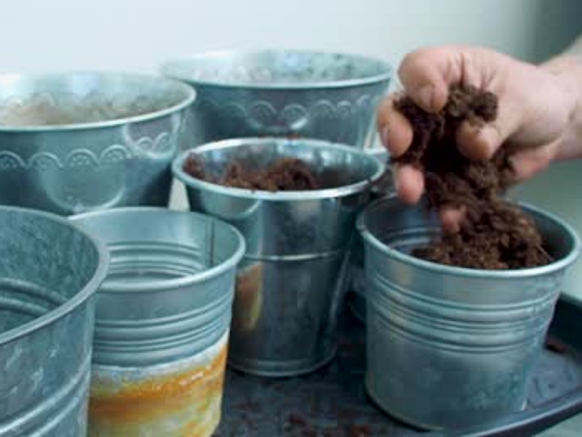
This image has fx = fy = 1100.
Q: Please tell me how long the bucket with soil filled to top near (283, 240) is.
A: Approximately 6.0 inches.
Q: For a two-finger grasp, how wide is the bucket with soil filled to top near (283, 240)?
A: Approximately 4.1 inches.
